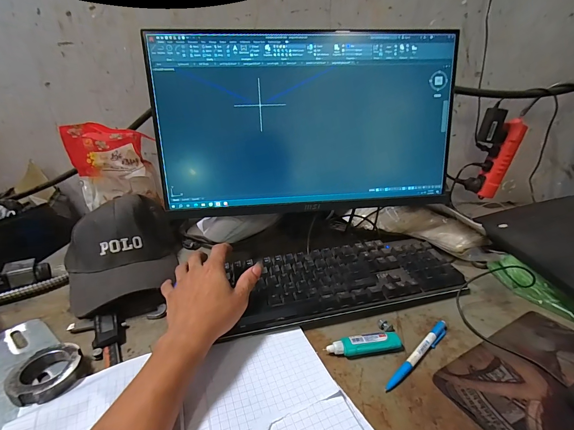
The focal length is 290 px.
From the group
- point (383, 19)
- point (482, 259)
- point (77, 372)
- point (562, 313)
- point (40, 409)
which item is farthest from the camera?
point (383, 19)

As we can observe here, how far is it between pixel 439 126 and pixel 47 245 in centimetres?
90.8

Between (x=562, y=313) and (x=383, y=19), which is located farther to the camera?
(x=383, y=19)

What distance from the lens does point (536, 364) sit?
32.8 cm

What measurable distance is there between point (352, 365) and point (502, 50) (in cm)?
88.6

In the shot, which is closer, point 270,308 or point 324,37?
point 270,308

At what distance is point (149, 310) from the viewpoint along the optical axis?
43.6cm

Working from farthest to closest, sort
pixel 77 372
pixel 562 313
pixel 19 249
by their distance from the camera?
pixel 19 249 > pixel 562 313 > pixel 77 372

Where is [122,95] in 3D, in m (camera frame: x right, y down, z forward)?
(-0.483, -0.351, 0.848)

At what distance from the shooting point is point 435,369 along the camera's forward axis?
1.092 ft

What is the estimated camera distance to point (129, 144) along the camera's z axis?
1.932 ft

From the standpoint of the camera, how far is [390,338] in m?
0.356

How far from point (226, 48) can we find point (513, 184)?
89.5 centimetres

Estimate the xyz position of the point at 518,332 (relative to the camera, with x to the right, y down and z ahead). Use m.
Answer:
(0.298, 0.151, 0.372)

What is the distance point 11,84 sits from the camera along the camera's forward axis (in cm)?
84.5

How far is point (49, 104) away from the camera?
33.59 inches

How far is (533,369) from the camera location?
324mm

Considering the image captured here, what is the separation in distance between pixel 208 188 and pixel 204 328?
24.9cm

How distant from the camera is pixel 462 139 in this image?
0.820m

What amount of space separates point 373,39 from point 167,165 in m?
0.384

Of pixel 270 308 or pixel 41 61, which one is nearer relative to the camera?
pixel 270 308

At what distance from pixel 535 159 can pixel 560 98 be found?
0.601 feet

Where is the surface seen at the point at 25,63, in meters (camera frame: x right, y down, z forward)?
(-0.741, -0.429, 0.819)
